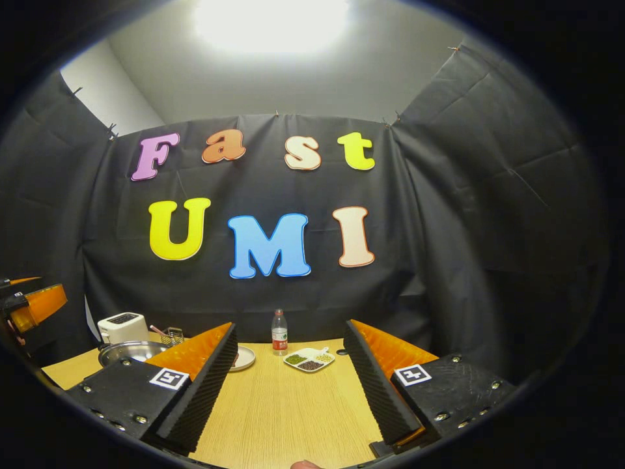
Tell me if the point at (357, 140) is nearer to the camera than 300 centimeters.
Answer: Yes.
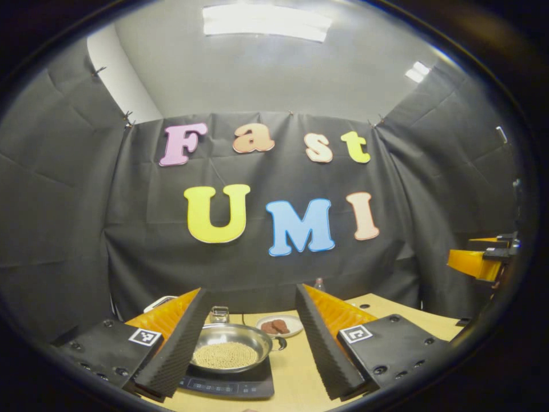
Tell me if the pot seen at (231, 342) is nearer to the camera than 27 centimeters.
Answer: No.
